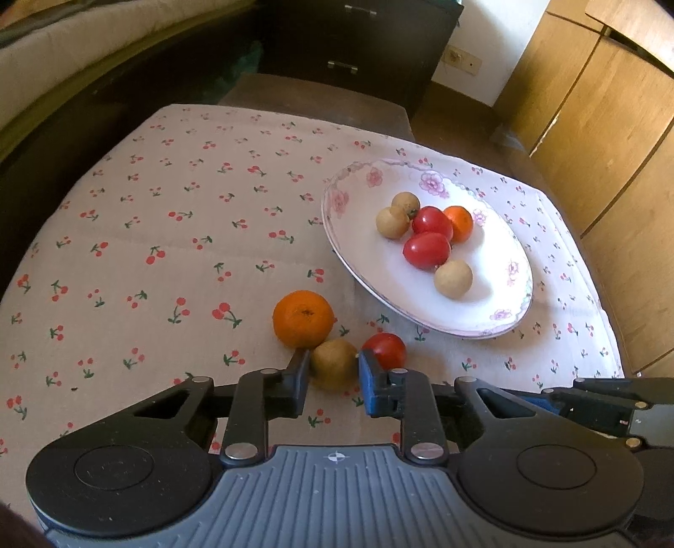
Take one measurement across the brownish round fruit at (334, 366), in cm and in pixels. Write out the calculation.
Physical size ≈ 2.6 cm
Edge pixels: (334, 339), (334, 390)
Size in the image = 390 - 339 = 51 px
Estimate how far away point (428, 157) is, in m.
0.361
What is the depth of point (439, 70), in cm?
107.8
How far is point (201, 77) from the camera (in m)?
0.471
